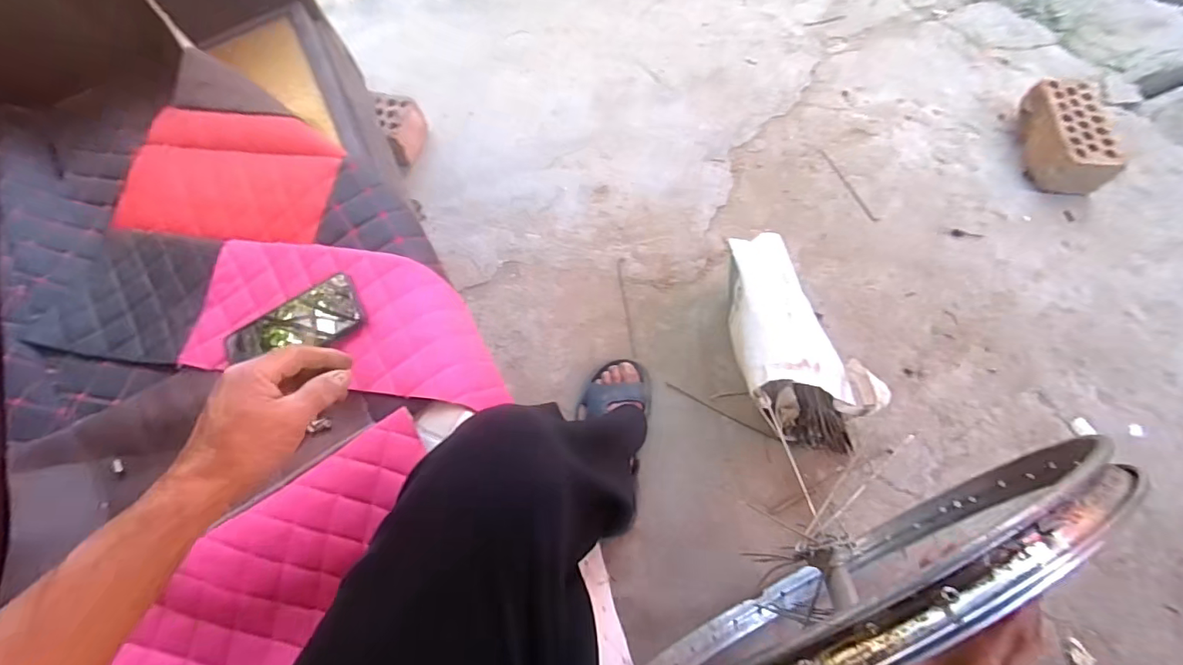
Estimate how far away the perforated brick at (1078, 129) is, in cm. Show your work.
Edge pixels: (1071, 79), (1071, 194)
Real span across the view ≈ 23.0 cm
Apparent span = 194 − 79 = 115 px
Focal length ≈ 510 px
Distance from the camera = focal length × real span ÷ apparent span = 510 × 23.0 ÷ 115 = 102.0 cm
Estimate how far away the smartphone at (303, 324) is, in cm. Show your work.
Edge pixels: (229, 362), (357, 295)
Real span across the view ≈ 16.3 cm
Apparent span = √((357 − 229)² + (362 − 295)²) = 144 px
Distance from the camera = focal length × real span ÷ apparent span = 510 × 16.3 ÷ 144 = 57.7 cm
